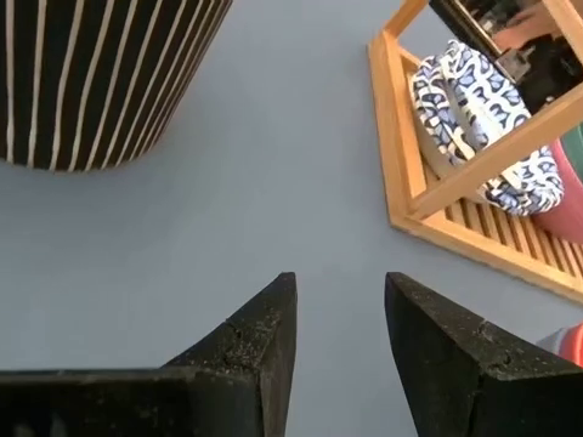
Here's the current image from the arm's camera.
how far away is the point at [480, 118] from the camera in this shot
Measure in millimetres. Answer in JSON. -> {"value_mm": 314}
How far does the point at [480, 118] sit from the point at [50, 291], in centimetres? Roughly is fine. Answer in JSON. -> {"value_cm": 32}
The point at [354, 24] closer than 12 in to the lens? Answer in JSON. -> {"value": false}
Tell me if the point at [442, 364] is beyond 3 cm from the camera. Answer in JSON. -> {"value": true}
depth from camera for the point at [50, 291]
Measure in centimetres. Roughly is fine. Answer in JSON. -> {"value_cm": 17}
